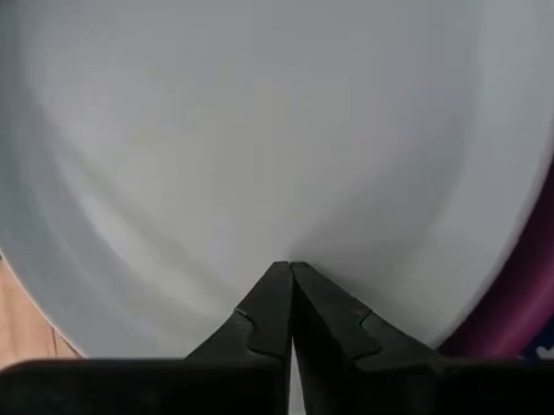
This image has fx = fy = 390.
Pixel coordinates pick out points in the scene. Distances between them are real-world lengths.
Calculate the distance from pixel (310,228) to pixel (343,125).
2.7 cm
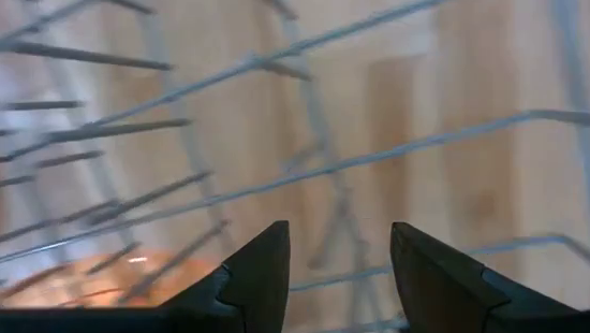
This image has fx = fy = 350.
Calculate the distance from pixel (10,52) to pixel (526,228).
39.2 cm
